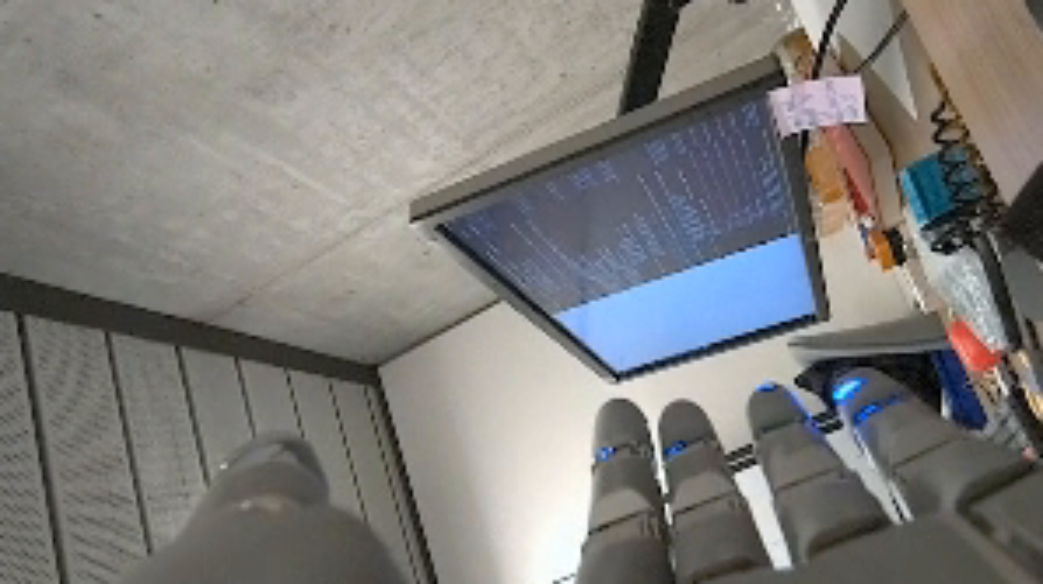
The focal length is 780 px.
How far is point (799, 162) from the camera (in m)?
0.774
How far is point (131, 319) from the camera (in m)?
1.835
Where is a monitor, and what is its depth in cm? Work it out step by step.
Position in the image: (642, 236)
Edges: (507, 303), (803, 185)
Apparent size = √((803 − 507)² + (303 − 185)²) = 319 px
Real size ≈ 35.5 cm
Depth = focal length × real size / apparent size = 780 × 35.5 / 319 = 86.8 cm
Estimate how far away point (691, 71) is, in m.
1.774
